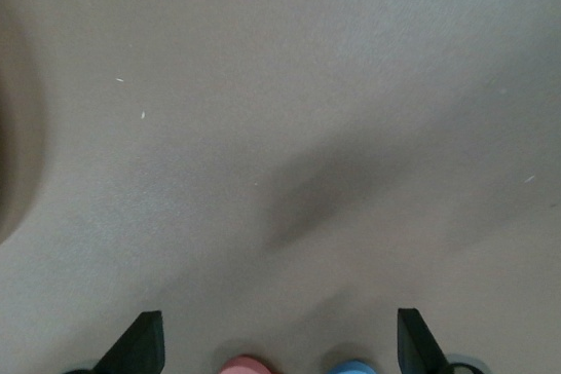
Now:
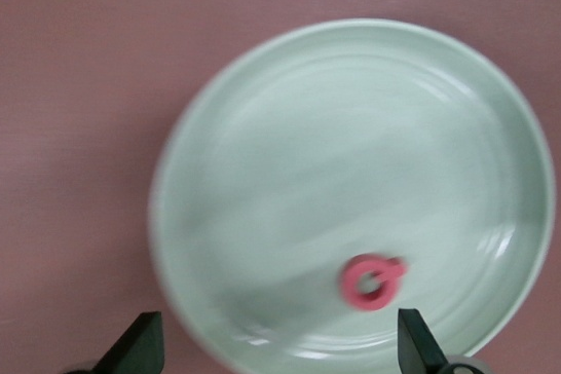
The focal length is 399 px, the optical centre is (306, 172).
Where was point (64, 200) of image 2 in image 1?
out of view
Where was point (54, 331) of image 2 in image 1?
out of view
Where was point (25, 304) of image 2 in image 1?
[557, 147]
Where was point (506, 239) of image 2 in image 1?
out of view
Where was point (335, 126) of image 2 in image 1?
out of view
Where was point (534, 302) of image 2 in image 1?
out of view
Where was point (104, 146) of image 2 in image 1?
out of view
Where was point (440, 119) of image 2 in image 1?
out of view
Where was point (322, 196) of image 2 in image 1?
out of view
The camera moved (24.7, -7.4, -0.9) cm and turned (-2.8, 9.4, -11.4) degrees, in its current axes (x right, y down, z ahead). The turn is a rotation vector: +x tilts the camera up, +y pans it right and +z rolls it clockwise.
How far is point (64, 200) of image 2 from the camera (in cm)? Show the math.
Same point in image 1: out of view, so can't triangulate
Depth ≈ 20.6 cm
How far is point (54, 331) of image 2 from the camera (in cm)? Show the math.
Same point in image 1: out of view, so can't triangulate
Depth ≈ 22.3 cm
